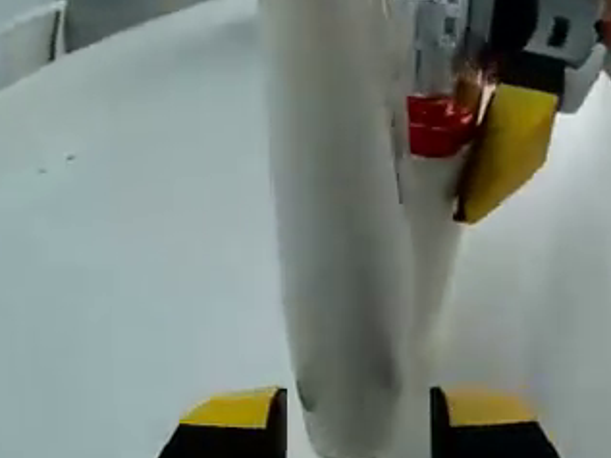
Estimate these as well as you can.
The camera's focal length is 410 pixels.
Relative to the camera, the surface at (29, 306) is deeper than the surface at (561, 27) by 98mm.
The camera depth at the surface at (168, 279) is 238mm.
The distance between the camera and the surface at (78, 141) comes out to 406mm.
